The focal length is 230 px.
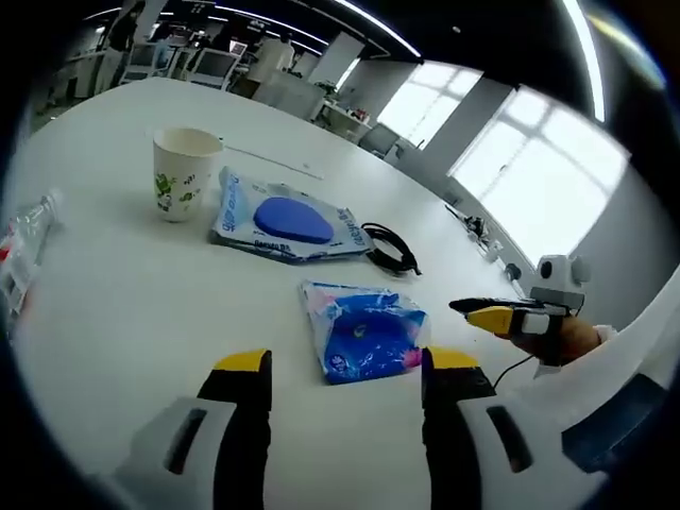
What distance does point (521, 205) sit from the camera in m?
1.75

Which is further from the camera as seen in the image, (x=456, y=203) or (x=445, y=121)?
(x=445, y=121)

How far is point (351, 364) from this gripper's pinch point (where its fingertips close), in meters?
0.08

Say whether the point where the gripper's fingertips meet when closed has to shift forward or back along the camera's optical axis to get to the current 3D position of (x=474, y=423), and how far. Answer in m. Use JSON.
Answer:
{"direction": "back", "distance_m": 0.078}

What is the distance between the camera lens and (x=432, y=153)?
269.6cm

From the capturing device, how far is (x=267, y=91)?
1.17 meters

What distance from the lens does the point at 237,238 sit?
20.6 cm

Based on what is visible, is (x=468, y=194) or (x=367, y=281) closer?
(x=367, y=281)

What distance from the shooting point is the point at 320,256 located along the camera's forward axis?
263 mm

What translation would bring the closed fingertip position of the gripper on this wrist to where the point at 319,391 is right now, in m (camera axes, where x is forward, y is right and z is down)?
(0.030, -0.020, 0.061)

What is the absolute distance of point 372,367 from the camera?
19.2 cm

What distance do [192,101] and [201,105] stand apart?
0.158 feet

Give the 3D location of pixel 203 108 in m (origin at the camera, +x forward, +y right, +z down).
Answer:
(0.413, -0.384, -0.383)

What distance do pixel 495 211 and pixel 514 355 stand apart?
2.07 metres

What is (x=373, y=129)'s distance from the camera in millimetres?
2785

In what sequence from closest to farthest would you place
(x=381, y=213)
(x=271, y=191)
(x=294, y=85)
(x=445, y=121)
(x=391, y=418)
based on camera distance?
(x=391, y=418), (x=271, y=191), (x=381, y=213), (x=294, y=85), (x=445, y=121)

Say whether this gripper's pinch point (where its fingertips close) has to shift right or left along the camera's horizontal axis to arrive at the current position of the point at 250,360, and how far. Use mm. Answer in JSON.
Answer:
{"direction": "left", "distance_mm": 43}

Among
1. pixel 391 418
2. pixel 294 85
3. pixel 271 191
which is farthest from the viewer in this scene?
pixel 294 85

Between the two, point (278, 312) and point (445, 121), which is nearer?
point (278, 312)

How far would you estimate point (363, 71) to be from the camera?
4629 millimetres

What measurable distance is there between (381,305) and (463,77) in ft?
12.97

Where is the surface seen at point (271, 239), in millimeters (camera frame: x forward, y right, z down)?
(234, -82, -14)

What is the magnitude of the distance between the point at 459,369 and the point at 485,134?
9.946 ft

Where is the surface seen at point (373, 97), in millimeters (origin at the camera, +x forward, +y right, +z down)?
(4153, 588, -3491)

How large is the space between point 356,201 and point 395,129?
374.6cm

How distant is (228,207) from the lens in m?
0.22

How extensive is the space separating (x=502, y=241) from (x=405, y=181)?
1.51 meters
